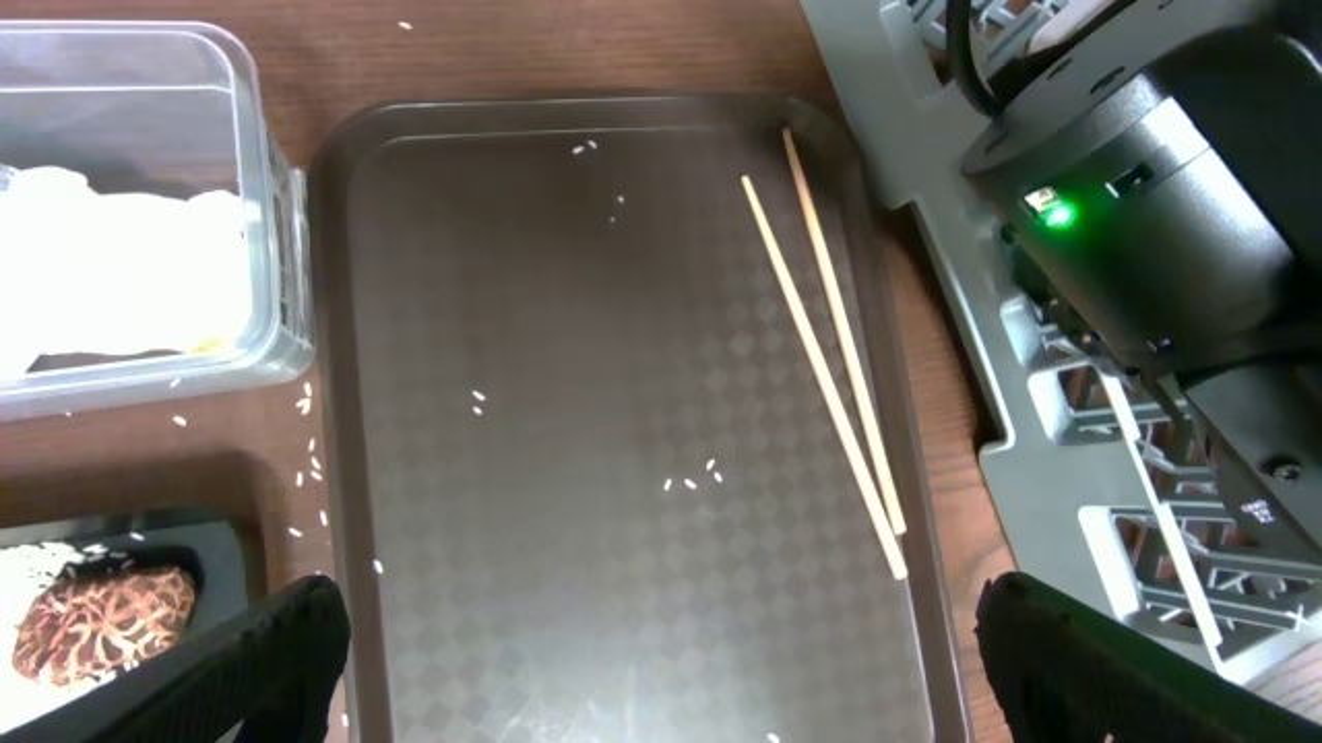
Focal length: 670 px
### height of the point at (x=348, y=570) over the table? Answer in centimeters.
Its height is 0 centimeters.

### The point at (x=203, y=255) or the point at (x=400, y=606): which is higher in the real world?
It's the point at (x=203, y=255).

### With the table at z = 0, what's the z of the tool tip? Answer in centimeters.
The drop is 25 centimeters.

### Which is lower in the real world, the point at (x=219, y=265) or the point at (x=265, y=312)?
The point at (x=219, y=265) is lower.

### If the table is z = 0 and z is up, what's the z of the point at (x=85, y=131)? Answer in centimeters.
It's 4 centimeters up.

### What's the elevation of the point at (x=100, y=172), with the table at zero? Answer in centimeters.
Its height is 2 centimeters.

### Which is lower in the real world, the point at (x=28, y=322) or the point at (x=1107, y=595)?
It's the point at (x=28, y=322).

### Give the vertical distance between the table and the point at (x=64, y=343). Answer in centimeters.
Its height is 2 centimeters.

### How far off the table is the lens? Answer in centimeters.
It's 35 centimeters up.

